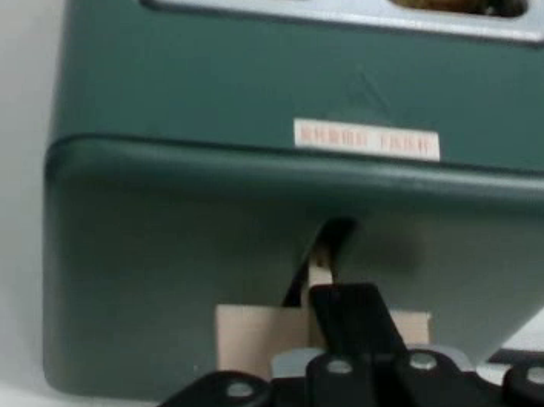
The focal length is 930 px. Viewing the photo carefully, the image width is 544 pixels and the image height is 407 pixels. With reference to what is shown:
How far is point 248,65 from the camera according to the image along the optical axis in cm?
20.0

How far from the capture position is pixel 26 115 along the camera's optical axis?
37.8 cm

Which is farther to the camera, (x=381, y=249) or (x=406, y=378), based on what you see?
(x=381, y=249)

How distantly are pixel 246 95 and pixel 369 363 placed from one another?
6.8cm

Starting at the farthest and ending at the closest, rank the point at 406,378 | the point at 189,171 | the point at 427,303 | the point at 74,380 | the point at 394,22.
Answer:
the point at 74,380 → the point at 427,303 → the point at 394,22 → the point at 189,171 → the point at 406,378

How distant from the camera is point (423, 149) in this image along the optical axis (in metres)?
0.20

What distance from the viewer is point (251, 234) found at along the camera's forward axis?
205 mm

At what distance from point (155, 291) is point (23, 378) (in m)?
0.12

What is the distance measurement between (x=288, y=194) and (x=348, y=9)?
0.05 metres

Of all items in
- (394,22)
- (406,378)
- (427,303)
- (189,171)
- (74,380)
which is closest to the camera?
(406,378)

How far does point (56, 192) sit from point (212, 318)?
0.237 feet

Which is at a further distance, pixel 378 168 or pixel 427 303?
pixel 427 303

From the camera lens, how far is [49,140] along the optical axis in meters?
0.19

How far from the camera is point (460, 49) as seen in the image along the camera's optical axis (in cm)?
21.3

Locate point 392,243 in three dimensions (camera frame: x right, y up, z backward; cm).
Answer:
(2.7, -0.9, -21.1)

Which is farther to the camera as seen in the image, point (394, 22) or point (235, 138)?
point (394, 22)

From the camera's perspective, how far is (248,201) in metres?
0.19

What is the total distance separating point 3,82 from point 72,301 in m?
0.17

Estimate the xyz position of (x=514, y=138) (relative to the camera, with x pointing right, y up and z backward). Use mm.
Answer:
(51, 14, -203)

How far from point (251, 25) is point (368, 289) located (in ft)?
0.21

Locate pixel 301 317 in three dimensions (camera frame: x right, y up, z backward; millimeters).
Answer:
(7, -26, -210)

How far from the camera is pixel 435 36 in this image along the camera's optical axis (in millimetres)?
213

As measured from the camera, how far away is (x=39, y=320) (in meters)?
0.34
